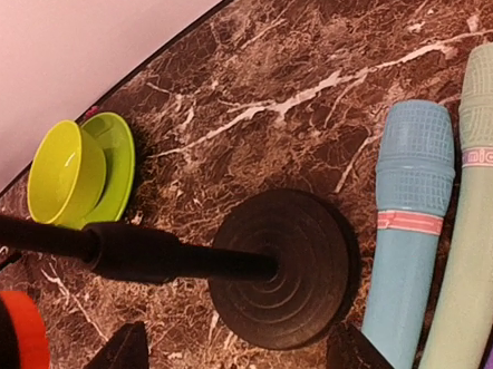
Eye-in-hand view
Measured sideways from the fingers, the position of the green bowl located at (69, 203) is sixteen centimetres to the left.
